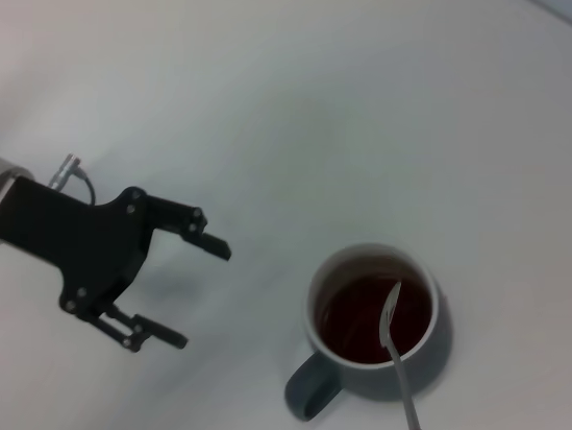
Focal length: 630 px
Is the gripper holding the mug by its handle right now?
No, it isn't.
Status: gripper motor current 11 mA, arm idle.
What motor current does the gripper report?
The gripper reports a motor current of 11 mA.
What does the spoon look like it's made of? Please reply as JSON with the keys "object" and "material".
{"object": "spoon", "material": "metal"}
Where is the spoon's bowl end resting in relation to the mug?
In the mug
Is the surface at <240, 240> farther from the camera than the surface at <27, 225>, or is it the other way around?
surface at <240, 240>
